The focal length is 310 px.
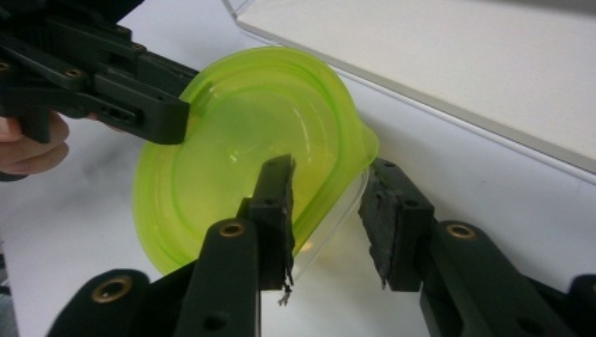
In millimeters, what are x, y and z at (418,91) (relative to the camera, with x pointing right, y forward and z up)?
(68, 171, 43)

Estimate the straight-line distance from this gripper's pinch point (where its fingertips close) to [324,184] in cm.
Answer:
1.9

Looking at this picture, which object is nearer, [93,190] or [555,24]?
[555,24]

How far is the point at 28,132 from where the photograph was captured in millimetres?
149

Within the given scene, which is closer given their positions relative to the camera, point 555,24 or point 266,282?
point 266,282

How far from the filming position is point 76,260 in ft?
0.701

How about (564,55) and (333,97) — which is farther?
(564,55)

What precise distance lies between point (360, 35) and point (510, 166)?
0.407 feet

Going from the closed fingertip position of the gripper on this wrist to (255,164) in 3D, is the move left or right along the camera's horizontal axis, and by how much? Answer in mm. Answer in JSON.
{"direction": "left", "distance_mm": 25}

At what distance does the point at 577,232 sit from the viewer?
0.414ft

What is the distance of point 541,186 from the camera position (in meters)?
0.139

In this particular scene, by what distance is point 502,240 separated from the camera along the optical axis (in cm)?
13.4

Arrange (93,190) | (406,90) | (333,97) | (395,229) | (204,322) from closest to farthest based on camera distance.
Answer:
(204,322) < (395,229) < (333,97) < (406,90) < (93,190)

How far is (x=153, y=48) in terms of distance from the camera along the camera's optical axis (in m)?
0.330

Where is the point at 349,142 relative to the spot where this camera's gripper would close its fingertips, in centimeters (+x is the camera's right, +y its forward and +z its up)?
(0.7, -1.9, 1.4)

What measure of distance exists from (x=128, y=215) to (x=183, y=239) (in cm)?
13.0

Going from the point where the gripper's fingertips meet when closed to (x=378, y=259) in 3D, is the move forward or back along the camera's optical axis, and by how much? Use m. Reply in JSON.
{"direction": "back", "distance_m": 0.025}

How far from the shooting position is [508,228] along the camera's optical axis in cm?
13.5

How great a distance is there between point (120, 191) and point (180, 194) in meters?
0.137

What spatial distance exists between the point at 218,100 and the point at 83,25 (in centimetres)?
9.6

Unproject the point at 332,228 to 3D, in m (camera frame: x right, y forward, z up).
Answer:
(0.018, 0.154, -0.030)

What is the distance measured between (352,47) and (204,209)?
149 millimetres

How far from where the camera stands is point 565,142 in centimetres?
13.2

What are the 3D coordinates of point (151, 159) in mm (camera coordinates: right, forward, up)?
(-66, 138, 4)

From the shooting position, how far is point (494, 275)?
5.5cm

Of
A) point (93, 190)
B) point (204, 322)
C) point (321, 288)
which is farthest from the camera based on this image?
point (93, 190)

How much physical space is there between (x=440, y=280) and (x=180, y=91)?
0.477 ft
